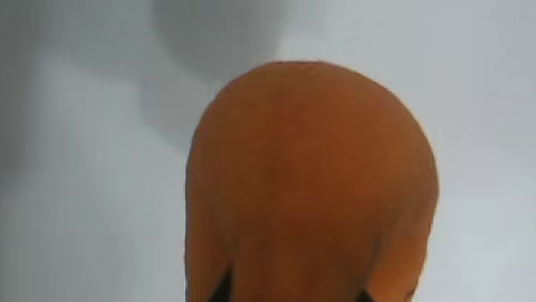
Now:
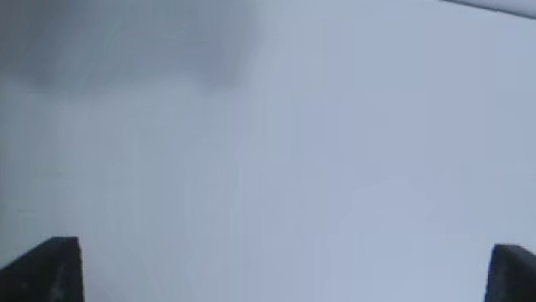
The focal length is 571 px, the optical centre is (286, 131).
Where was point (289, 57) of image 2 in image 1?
out of view
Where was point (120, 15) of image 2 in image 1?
out of view
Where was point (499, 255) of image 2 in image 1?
on the gripper
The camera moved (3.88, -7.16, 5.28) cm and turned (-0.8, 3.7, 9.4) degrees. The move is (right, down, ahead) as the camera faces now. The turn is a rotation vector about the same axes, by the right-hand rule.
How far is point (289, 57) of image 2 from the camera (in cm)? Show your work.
In image 1: out of view, so can't triangulate
Estimated depth ≈ 30.0 cm
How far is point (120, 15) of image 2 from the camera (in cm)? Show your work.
In image 1: out of view, so can't triangulate
Estimated depth ≈ 30.2 cm
